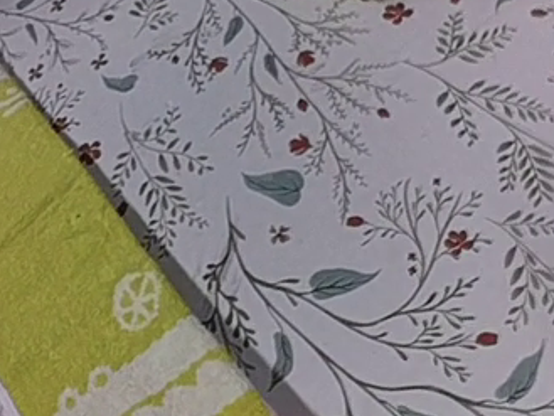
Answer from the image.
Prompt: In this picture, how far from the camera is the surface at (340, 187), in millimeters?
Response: 285 millimeters

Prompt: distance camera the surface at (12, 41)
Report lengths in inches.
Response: 15.6 inches

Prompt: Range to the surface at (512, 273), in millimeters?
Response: 248 millimeters

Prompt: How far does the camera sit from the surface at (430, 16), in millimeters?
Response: 310 millimeters

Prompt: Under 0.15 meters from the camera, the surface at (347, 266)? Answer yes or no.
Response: no

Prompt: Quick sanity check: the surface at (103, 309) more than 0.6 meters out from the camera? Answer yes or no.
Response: no

